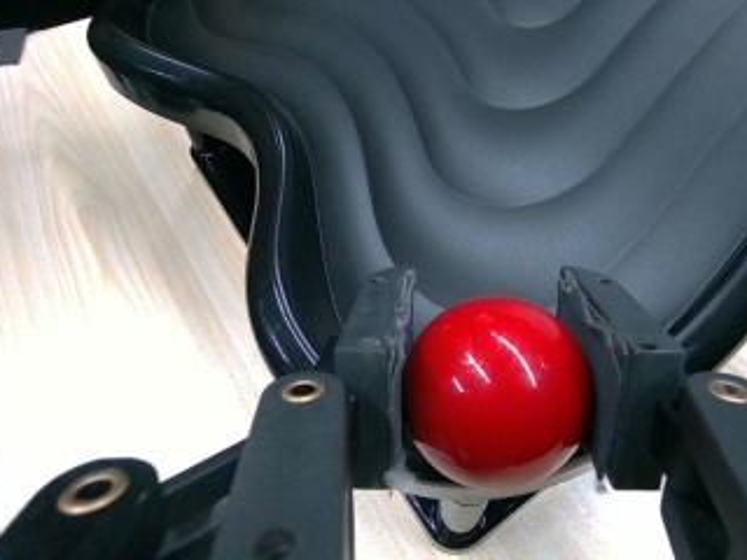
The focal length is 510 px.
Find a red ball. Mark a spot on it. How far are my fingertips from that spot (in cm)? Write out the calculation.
Where the fingertips would meet: pixel (480, 309), depth ≈ 11.2 cm
Red ball: pixel (498, 386), depth ≈ 8.2 cm
Forward = object depth − fingertip depth = 8.2 − 11.2 = -3.0 cm
Right of the fingertips ≈ 0.1 cm
Down from the fingertips ≈ 1.1 cm
Distance = √(forward² + right² + down²) = √((-3.0)² + 0.1² + 1.1²) = 3.2 cm
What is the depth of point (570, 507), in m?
0.20
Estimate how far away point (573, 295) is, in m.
0.10
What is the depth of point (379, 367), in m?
0.07
